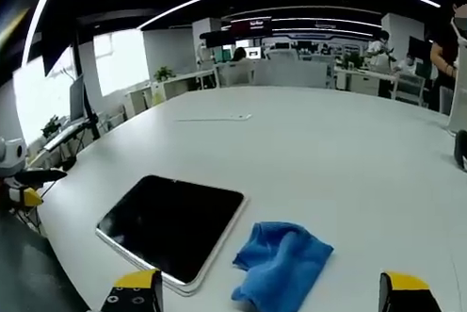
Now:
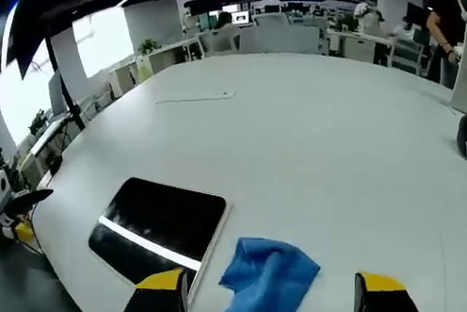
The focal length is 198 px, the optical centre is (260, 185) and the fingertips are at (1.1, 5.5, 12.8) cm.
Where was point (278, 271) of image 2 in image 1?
[294, 250]
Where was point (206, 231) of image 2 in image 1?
[222, 219]
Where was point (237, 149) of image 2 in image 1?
[253, 158]
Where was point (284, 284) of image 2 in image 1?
[299, 264]
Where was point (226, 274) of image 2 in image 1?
[241, 252]
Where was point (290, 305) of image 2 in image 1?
[304, 284]
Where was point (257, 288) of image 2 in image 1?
[273, 263]
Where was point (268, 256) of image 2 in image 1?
[284, 235]
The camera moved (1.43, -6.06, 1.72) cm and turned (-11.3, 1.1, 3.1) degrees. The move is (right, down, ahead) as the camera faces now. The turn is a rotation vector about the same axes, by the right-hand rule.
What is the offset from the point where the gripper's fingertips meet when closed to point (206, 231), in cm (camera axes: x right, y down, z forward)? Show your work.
Match in image 1: (222, 219)
Lens distortion: small
Corrected for the turn = (222, 219) rotated by (11.3, -1.1, -3.1) degrees = (219, 182)
Disparity in y = 182 - 231 = -49 px
Pixels from centre = 182 - 185 = -3 px
Depth = (focal length · move down - pixels from centre · move ahead) / disparity = (198 · (-6.06) - (-3) · 1.72) / (-49) = (-1199.88 - (-5.16)) / (-49) = -1194.72 / (-49) = 24.4 cm
Right of the camera ≈ -6.9 cm
Down from the camera ≈ 5.9 cm
Offset = (right, down, depth) - fingertips = (-6.9, 5.9, 24.4) - (1.1, 5.5, 12.8) = (-8.0, 0.4, 11.6) cm
Between the fingers? no
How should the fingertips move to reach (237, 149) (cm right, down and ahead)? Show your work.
Match in image 1: (253, 158)
Lens distortion: small
Corrected for the turn = (253, 158) rotated by (11.3, -1.1, -3.1) degrees = (246, 117)
Disparity in y = 117 - 149 = -32 px
Pixels from centre = 117 - 185 = -68 px
Depth = (focal length · move down - pixels from centre · move ahead) / disparity = (198 · (-6.06) - (-68) · 1.72) / (-32) = (-1199.88 - (-116.96)) / (-32) = -1082.92 / (-32) = 33.8 cm
Right of the camera ≈ -3.9 cm
Down from the camera ≈ -6.3 cm
Offset = (right, down, depth) - fingertips = (-3.9, -6.3, 33.8) - (1.1, 5.5, 12.8) = (-5.0, -11.8, 21.0) cm
Between the fingers? no
